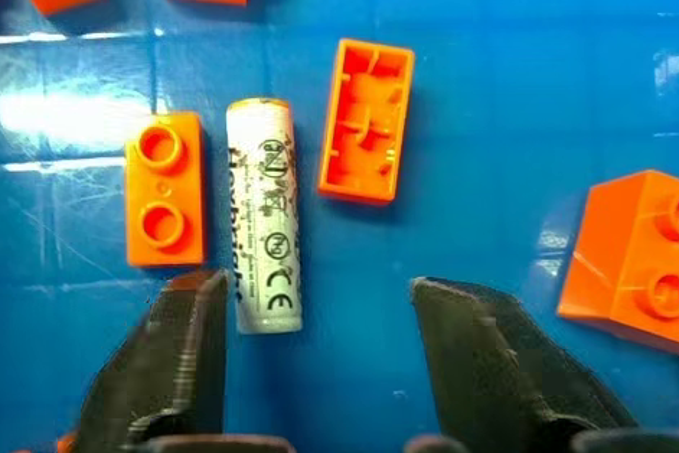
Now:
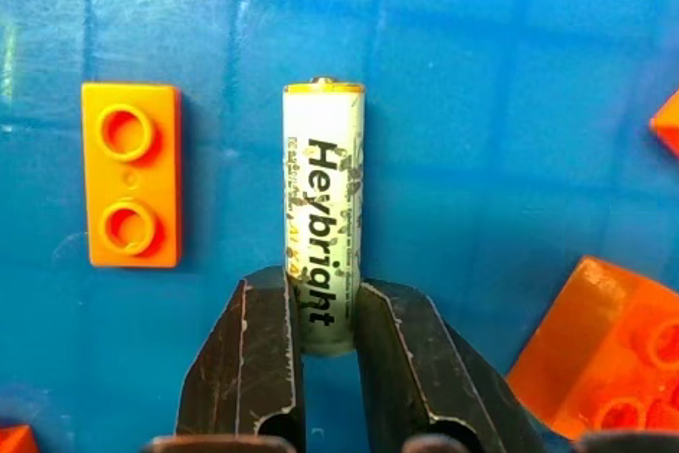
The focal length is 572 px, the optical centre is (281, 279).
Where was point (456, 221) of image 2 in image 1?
[475, 176]
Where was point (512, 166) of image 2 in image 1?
[509, 126]
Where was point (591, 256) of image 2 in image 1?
[597, 189]
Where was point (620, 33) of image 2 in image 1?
[563, 15]
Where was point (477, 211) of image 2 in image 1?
[491, 166]
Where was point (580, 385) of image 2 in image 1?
[622, 277]
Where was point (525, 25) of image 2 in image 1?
[489, 20]
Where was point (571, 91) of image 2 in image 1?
[539, 62]
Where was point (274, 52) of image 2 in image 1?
[301, 69]
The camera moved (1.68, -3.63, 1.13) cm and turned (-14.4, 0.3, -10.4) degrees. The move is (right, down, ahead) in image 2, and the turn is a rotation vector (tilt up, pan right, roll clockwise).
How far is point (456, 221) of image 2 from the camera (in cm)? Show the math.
Same point in image 1: (475, 176)
Lens distortion: small
Corrected for the turn = (475, 176) rotated by (14.4, -0.3, 10.4) degrees = (516, 59)
Disparity in y = 59 - 221 = -162 px
Pixels from centre = 59 - 279 = -220 px
Depth = (focal length * move down - pixels from centre * move ahead) / disparity = (572 * (-3.63) - (-220) * 1.13) / (-162) = (-2076.36 - (-248.6)) / (-162) = -1827.76 / (-162) = 11.3 cm
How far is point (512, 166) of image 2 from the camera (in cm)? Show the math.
Same point in image 1: (509, 126)
Lens distortion: small
Corrected for the turn = (509, 126) rotated by (14.4, -0.3, 10.4) degrees = (567, 9)
Disparity in y = 9 - 166 = -157 px
Pixels from centre = 9 - 279 = -270 px
Depth = (focal length * move down - pixels from centre * move ahead) / disparity = (572 * (-3.63) - (-270) * 1.13) / (-157) = (-2076.36 - (-305.1)) / (-157) = -1771.26 / (-157) = 11.3 cm
